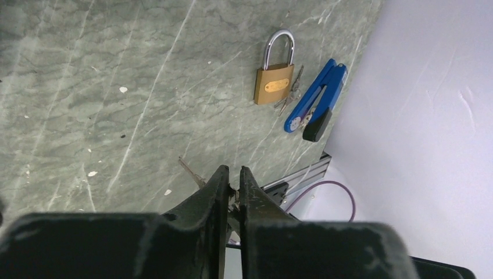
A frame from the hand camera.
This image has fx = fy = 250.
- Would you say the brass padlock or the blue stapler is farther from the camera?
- the blue stapler
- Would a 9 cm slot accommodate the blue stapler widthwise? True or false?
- true
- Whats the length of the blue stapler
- approx. 12.3 cm
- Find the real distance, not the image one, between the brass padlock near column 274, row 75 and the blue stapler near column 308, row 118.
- approx. 14.3 cm
